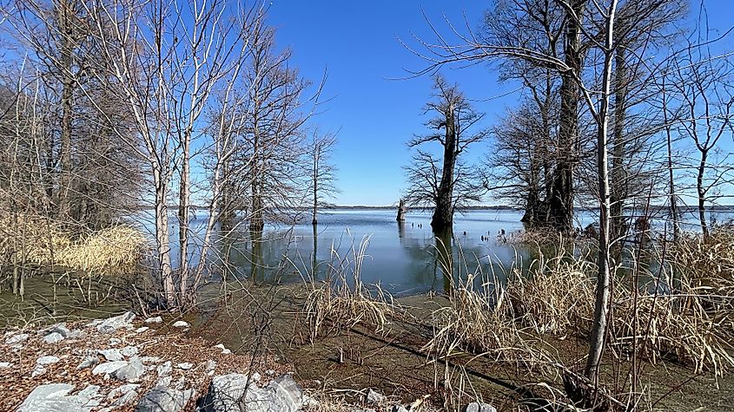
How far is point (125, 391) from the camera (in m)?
2.102
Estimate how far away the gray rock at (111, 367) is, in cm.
234.2
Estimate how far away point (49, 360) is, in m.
2.456
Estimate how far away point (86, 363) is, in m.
2.403
